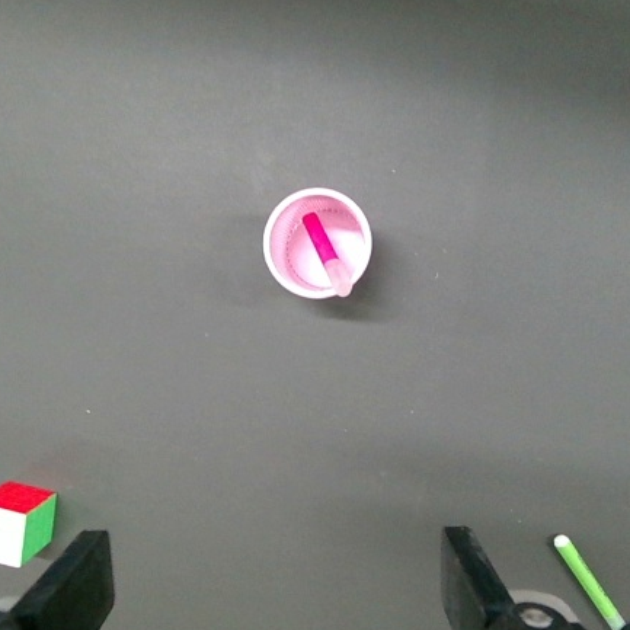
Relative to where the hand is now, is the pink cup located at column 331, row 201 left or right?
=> right
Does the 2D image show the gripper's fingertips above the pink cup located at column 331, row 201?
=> no
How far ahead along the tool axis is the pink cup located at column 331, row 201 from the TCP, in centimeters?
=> approx. 33.9 cm
